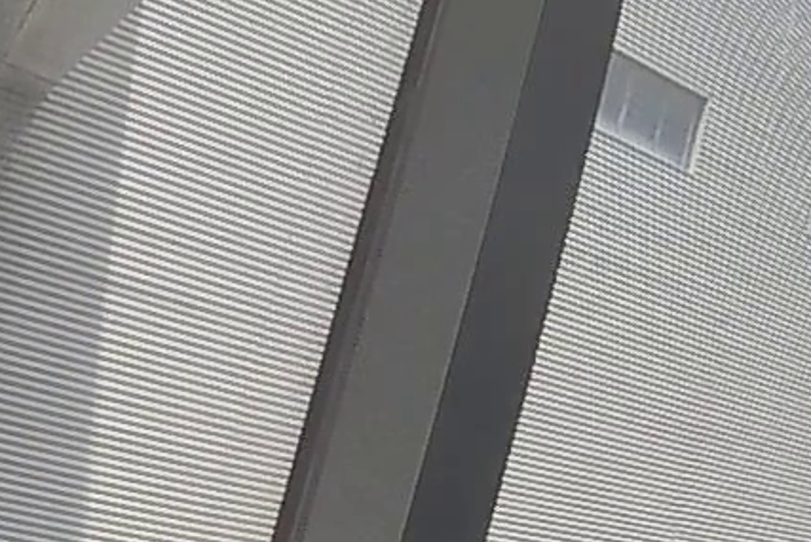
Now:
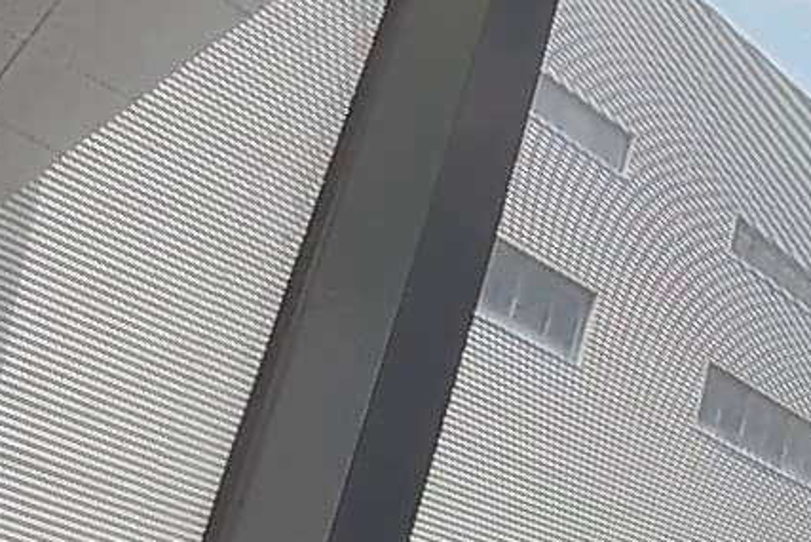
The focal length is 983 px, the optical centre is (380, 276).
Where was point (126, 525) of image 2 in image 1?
[255, 344]
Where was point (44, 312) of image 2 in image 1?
[158, 135]
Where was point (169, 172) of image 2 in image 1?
out of view
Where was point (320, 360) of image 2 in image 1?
[440, 164]
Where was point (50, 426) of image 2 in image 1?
[173, 249]
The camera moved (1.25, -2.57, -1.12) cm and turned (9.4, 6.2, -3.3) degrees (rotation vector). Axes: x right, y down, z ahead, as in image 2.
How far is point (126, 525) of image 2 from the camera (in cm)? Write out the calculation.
In image 1: (255, 344)
Lens distortion: too large to triangulate
Depth: about 71.8 cm
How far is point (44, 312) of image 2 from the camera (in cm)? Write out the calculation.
In image 1: (158, 135)
Lens distortion: too large to triangulate
Depth: about 70.0 cm
